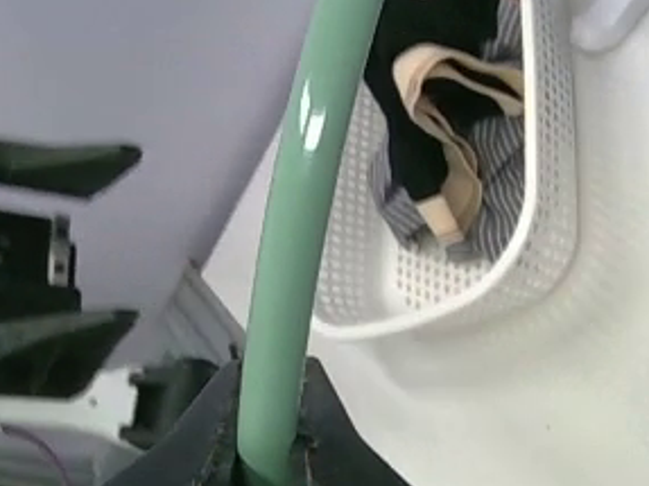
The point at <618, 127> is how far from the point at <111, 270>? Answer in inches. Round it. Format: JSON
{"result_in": 23}

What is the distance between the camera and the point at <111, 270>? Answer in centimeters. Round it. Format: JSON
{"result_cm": 100}

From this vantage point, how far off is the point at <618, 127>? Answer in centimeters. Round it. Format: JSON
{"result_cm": 64}

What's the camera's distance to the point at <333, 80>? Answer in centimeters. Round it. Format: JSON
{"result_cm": 10}

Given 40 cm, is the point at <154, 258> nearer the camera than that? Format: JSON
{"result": false}

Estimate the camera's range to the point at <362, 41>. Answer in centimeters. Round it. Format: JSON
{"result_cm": 10}

